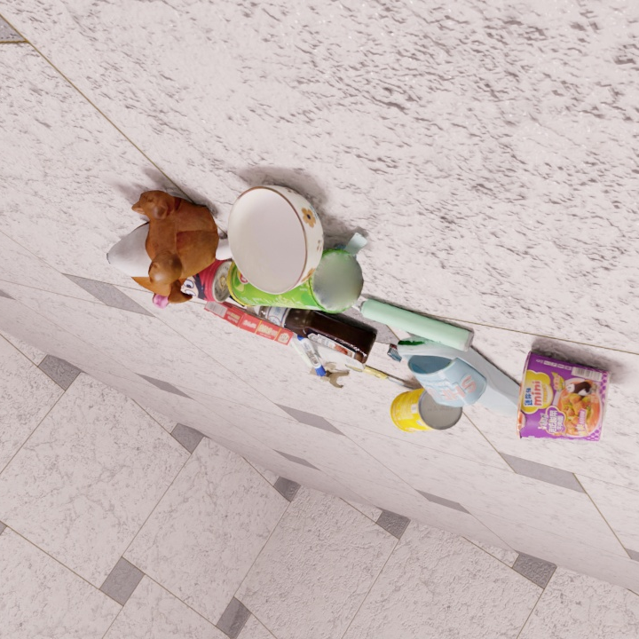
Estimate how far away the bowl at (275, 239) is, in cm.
86.3
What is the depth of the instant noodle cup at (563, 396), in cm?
98.1
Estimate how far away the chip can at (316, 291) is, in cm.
97.6
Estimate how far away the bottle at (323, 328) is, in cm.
120.7
